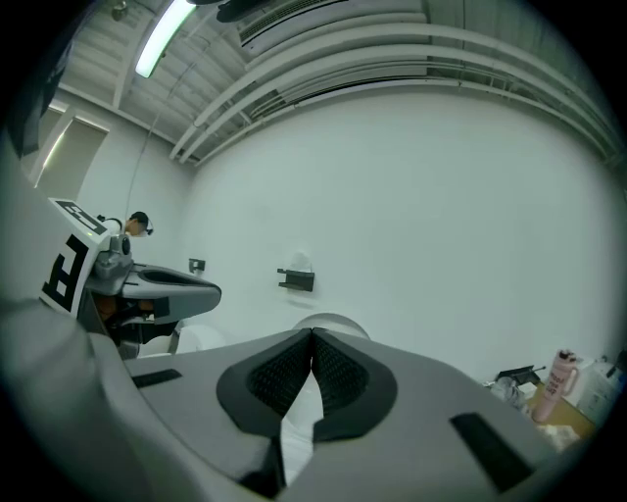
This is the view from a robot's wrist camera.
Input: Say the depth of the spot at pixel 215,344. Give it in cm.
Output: In camera coordinates, the spot at pixel 215,344 has a depth of 69.9 cm.
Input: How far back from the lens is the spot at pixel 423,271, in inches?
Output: The range from the camera to the spot at pixel 423,271 is 21.0 in.
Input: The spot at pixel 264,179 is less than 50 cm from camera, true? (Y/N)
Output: N
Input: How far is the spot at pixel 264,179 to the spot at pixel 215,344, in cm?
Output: A straight line from the spot at pixel 264,179 to the spot at pixel 215,344 would be 119.6 cm long.
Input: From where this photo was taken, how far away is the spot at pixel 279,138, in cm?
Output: Relative to the camera, the spot at pixel 279,138 sits at a depth of 110.1 cm.
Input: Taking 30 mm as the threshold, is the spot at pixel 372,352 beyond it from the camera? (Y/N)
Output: Y
